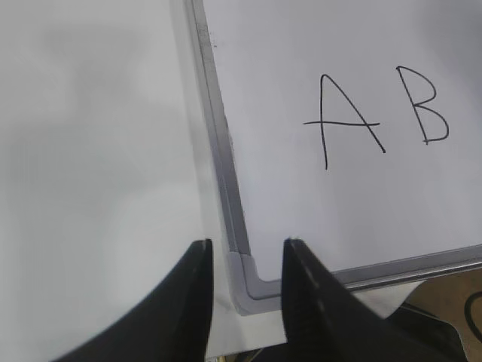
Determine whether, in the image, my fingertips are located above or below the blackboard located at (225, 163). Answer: below
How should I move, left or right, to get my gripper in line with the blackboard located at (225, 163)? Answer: left
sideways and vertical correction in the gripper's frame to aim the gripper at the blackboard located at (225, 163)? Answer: left 1.7 centimetres / down 3.5 centimetres
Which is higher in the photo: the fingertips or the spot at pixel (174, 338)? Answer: the fingertips
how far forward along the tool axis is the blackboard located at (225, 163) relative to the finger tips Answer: 20.1 centimetres
